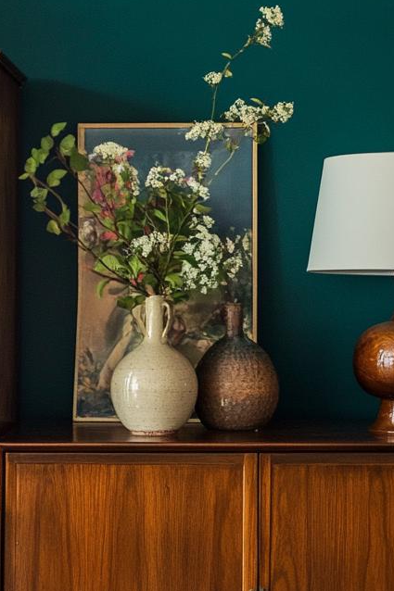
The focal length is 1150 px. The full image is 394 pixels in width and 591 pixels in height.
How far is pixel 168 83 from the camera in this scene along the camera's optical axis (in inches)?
110

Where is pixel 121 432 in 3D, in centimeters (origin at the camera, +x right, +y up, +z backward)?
(-17, -30, -254)

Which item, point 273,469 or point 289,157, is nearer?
point 273,469

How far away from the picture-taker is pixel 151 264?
255cm

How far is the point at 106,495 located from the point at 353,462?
1.66 feet

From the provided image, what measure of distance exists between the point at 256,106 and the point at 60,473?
3.36 feet

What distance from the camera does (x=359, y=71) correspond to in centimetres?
282

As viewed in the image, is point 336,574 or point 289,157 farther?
point 289,157

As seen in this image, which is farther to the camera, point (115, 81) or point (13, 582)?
point (115, 81)

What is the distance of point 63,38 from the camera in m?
2.79

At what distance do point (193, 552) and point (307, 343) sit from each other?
0.68 metres

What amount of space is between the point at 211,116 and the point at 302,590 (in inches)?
43.9

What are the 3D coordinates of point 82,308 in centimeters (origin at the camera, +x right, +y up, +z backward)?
(-27, -3, -276)

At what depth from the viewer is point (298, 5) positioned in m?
2.81

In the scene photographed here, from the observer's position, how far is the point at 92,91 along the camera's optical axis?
110 inches

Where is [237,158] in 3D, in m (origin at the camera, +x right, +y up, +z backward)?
(0.10, 0.33, -2.78)

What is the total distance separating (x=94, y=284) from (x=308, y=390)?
0.58 m

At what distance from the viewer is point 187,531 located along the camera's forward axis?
2351 millimetres

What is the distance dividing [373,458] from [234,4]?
1158 mm

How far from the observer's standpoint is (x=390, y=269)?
8.09ft

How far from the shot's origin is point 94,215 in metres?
2.69
